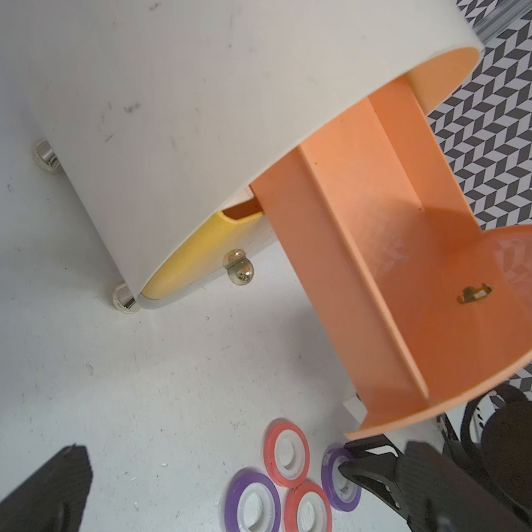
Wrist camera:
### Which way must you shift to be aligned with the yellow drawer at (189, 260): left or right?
left

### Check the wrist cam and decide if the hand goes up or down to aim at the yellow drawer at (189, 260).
up

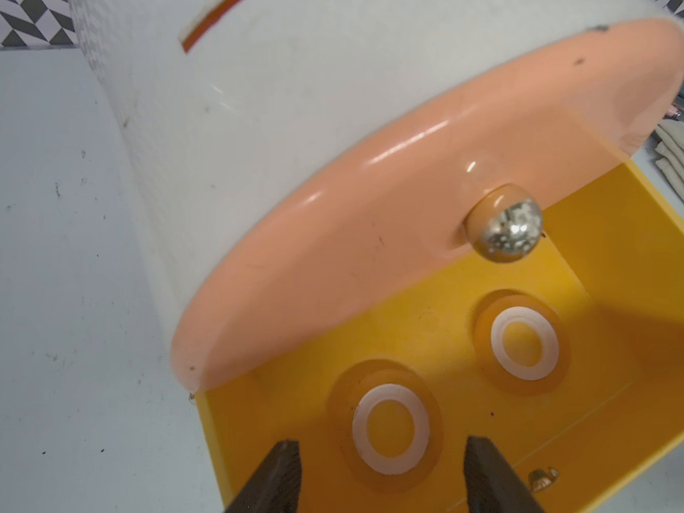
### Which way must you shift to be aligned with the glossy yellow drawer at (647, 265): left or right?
right

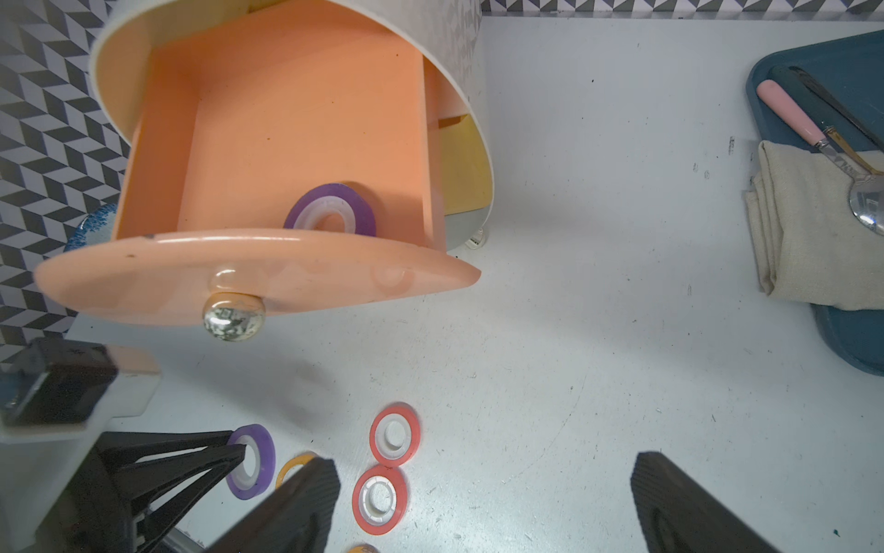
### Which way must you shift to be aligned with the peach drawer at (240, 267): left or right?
left

